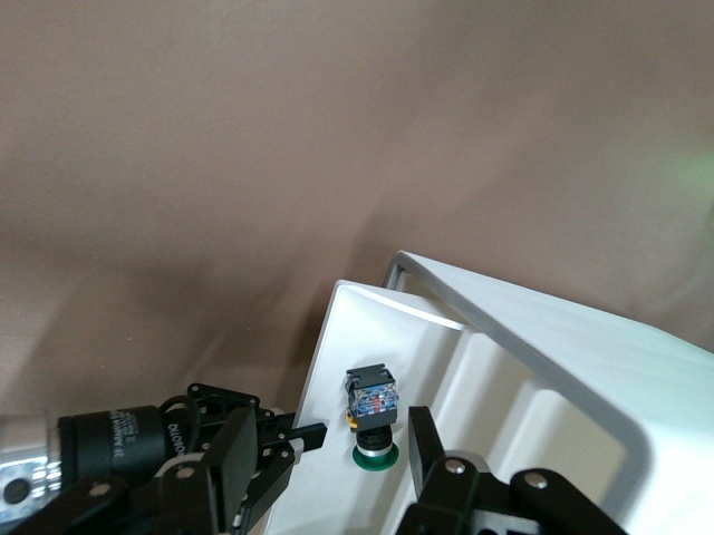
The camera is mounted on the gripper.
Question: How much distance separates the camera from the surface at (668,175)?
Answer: 47.7 cm

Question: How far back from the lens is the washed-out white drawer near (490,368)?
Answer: 29.1 cm

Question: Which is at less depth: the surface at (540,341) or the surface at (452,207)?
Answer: the surface at (540,341)

